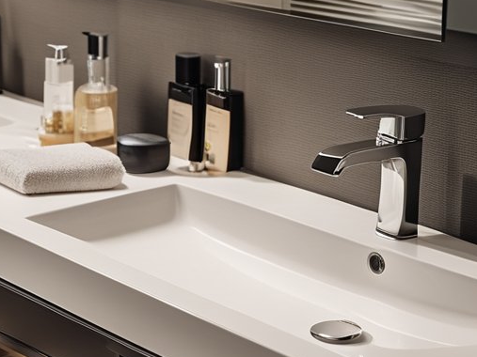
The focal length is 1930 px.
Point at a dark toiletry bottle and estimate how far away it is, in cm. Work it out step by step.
Pixel: (187, 110)
Edges: (186, 53), (187, 168)
Size in the image = sqrt((187 - 186)^2 + (168 - 53)^2) = 115 px
True size ≈ 16.2 cm
Depth = focal length * true size / size in the image = 1930 * 16.2 / 115 = 271.9 cm
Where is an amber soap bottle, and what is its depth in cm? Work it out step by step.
Pixel: (224, 122)
Edges: (224, 58), (224, 171)
Size in the image = 171 - 58 = 113 px
True size ≈ 15.7 cm
Depth = focal length * true size / size in the image = 1930 * 15.7 / 113 = 268.2 cm
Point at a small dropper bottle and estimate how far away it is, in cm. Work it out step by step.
Pixel: (57, 99)
Edges: (55, 144), (60, 44)
Size in the image = sqrt((60 - 55)^2 + (144 - 44)^2) = 100 px
True size ≈ 14.6 cm
Depth = focal length * true size / size in the image = 1930 * 14.6 / 100 = 281.8 cm
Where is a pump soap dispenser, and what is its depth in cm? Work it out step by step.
Pixel: (97, 97)
Edges: (97, 33), (98, 147)
Size in the image = sqrt((98 - 97)^2 + (147 - 33)^2) = 114 px
True size ≈ 16.5 cm
Depth = focal length * true size / size in the image = 1930 * 16.5 / 114 = 279.3 cm
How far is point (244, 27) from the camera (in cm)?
267.0
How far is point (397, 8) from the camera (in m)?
2.415
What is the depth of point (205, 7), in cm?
271.2
